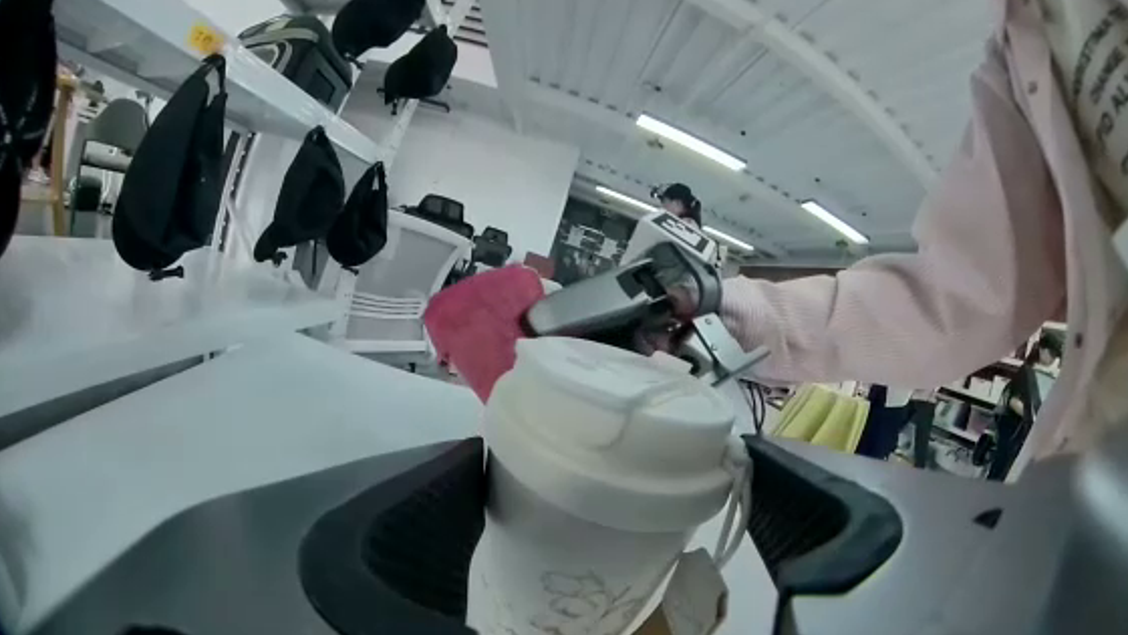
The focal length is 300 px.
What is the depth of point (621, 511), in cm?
7.3
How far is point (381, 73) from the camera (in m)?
3.04
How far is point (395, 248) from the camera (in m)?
0.86
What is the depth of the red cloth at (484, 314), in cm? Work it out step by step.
Physical span ~ 6.7 cm
Opposite edges: (449, 362), (520, 267)
Apparent span = sqrt((520 - 449)**2 + (362 - 267)**2) = 119 px
Depth = focal length * physical span / apparent span = 300 * 6.7 / 119 = 16.9 cm
